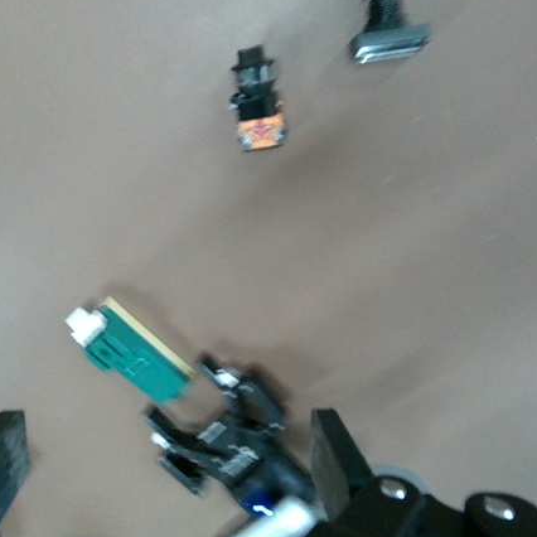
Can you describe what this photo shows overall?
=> Several small objects lie spread out on a plain greyish-brown surface, including a teal block-shaped item with a white end and a small black and orange item. Black mechanical parts, one with a small blue light, reach in from the bottom of the view. The picture is a little blurry.
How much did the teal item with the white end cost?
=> The photo doesn't show a price, so I can't tell what it cost.
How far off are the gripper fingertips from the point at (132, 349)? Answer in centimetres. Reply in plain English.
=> The point at (132, 349) lies roughly 31.6 centimetres from the fingertips.
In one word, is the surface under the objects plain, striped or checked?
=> Plain
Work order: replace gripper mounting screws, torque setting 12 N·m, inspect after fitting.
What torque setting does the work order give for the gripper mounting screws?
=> 12 N·m
